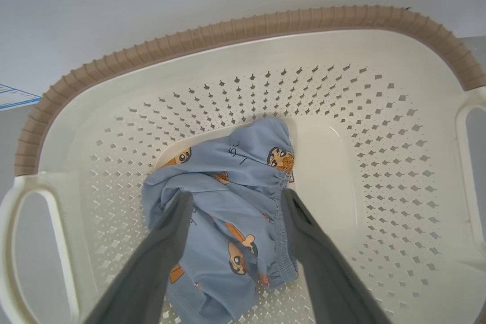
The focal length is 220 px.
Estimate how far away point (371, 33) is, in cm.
12.3
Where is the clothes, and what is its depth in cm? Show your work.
Location: (236, 167)
Edges: (206, 141), (254, 304)
Span in the image = √((254 - 206)² + (304 - 141)²) = 170 px
Actual span ≈ 16.8 cm
Depth = focal length · actual span / span in the image = 220 · 16.8 / 170 = 21.7 cm
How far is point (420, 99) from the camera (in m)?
0.143
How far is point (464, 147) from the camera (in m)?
0.129
